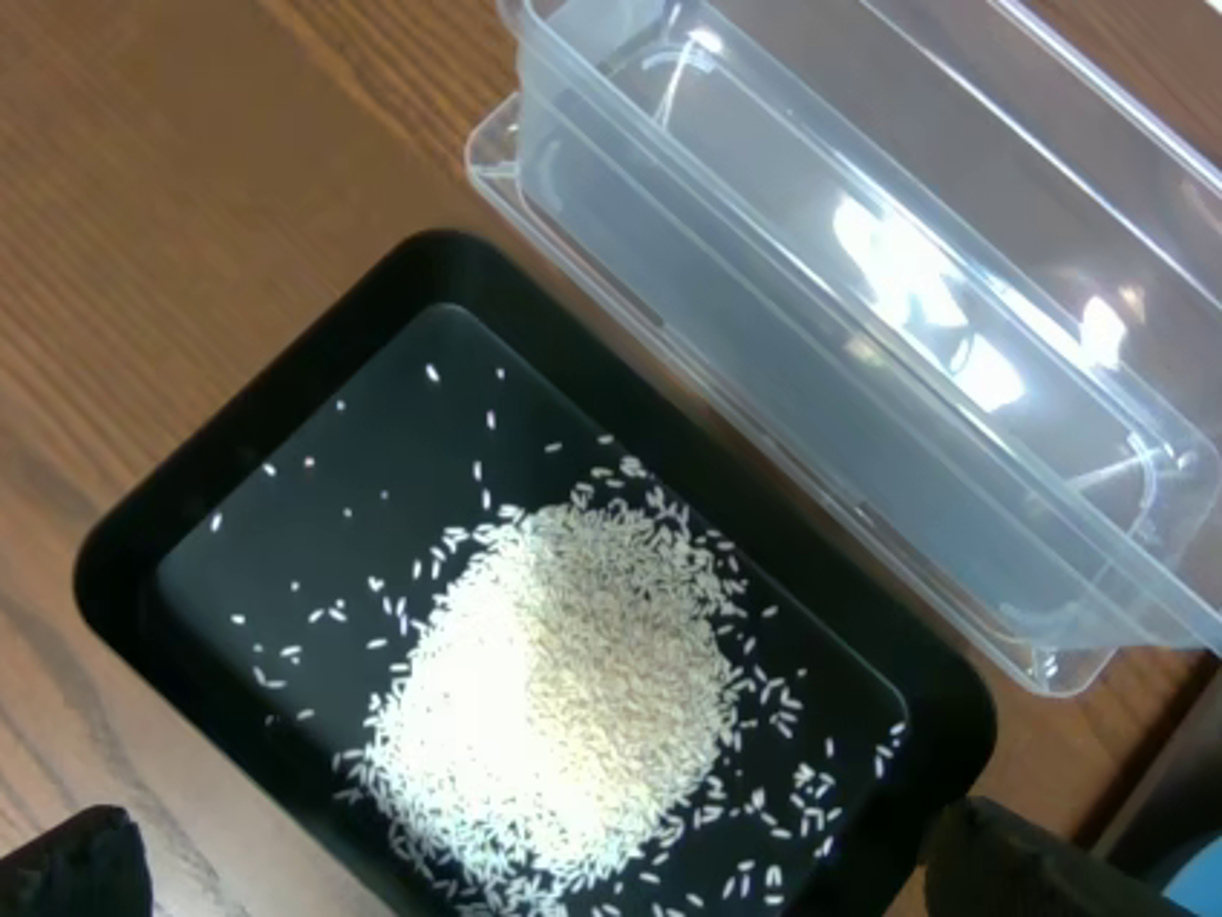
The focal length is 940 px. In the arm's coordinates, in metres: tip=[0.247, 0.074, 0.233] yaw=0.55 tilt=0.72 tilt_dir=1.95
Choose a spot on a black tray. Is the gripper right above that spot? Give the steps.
Black tray: at (174, 578)
Spot straight below the gripper: (426, 785)
Gap right in the picture ≈ -0.092 m
Gap up in the picture ≈ 0.070 m
Picture right, in the arm's axes = (cos(yaw), sin(yaw)) = (cos(0.55), sin(0.55)) = (0.853, 0.523)
Picture up, in the arm's axes = (-sin(yaw), cos(yaw)) = (-0.523, 0.853)
Move = gap right × picture right + gap up × picture up = -0.092 × (0.853, 0.523) + 0.070 × (-0.523, 0.853) = (-0.115, 0.012) m
Goal = tip + move = (0.247, 0.074) + (-0.115, 0.012) = (0.132, 0.086) m
Distance to move = √((-0.115)² + 0.012²) = 0.116 m
Lined up (within 0.02 m)? 0.116 ≥ 0.02, so no
